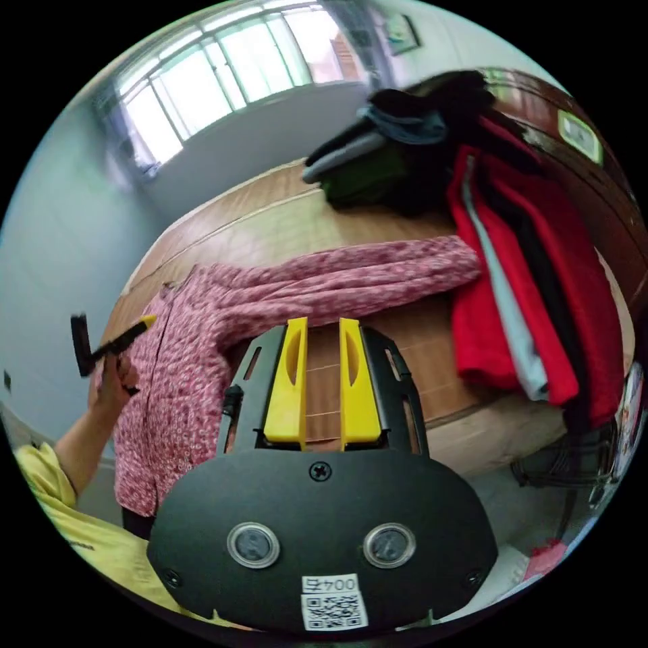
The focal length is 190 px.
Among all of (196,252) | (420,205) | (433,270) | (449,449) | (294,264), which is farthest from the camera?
(196,252)

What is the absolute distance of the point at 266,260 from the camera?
475mm

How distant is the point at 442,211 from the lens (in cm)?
41.7

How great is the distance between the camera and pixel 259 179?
101.2 cm

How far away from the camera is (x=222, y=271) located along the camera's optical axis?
437mm

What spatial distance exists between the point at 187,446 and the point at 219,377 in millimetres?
154

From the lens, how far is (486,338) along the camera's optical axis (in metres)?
0.20

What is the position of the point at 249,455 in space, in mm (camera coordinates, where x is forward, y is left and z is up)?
(47, 23, -38)

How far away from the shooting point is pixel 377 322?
11.85 inches

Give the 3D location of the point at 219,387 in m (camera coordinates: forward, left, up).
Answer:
(0.279, 0.179, -0.097)

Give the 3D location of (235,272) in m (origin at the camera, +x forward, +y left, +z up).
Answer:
(0.416, 0.218, 0.139)

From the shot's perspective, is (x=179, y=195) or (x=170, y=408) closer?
(x=170, y=408)

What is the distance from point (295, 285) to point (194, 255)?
64.0 centimetres

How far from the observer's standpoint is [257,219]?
63.4 cm

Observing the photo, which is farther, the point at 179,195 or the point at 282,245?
the point at 179,195

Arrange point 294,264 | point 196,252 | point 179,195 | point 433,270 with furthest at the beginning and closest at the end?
point 179,195 → point 196,252 → point 294,264 → point 433,270

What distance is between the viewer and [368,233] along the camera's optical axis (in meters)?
0.42

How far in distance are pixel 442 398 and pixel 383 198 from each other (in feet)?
1.80

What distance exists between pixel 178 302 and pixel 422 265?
638 mm

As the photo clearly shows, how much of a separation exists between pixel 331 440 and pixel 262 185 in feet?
4.09

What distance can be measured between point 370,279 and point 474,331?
176 millimetres

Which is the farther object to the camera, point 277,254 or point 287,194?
point 287,194

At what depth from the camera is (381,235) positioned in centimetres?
41.0
